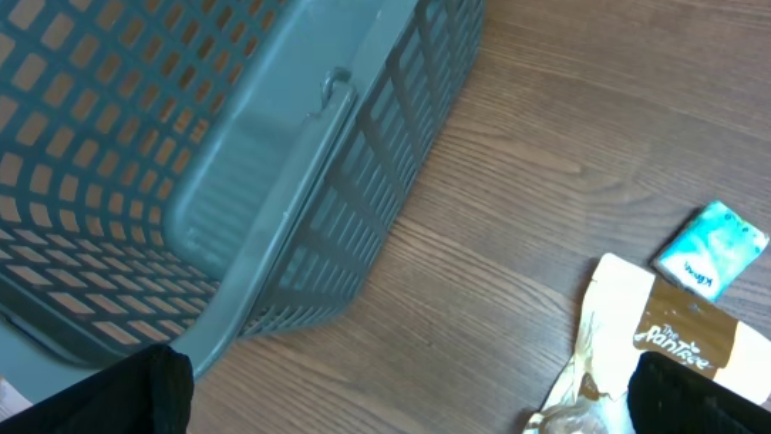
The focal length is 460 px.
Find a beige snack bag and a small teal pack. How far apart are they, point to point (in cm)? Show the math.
Beige snack bag: pixel (642, 316), depth ≈ 35.8 cm
Small teal pack: pixel (719, 244), depth ≈ 37.7 cm
Difference across the image ≈ 9.2 cm
Depth difference = 37.7 − 35.8 = 1.9 cm
Total distance = √(difference across the image² + depth difference²) = √(9.2² + 1.9²) = 9.4 cm
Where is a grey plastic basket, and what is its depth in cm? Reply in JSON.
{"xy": [181, 170], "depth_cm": 48.0}
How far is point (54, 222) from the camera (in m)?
0.361
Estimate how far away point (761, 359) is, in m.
0.352
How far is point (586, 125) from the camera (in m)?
0.458
